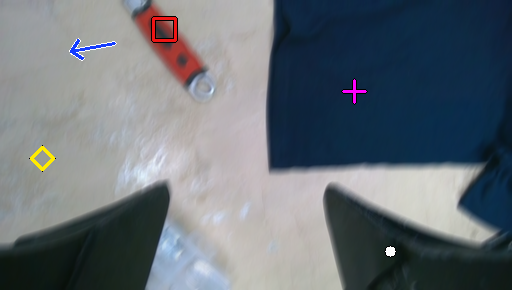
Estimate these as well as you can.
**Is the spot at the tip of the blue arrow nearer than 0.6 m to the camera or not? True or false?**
true

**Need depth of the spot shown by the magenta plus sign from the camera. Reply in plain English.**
Close to 0.381 m.

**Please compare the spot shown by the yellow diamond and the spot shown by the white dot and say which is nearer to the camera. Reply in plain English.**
The spot shown by the white dot is nearer the lens.

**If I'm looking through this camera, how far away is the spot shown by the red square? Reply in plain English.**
It's 0.319 m away.

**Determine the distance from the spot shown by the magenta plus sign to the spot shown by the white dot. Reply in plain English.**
approx 0.341 m

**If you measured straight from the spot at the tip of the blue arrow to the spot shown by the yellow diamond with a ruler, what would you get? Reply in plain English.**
Estimated: 0.137 m.

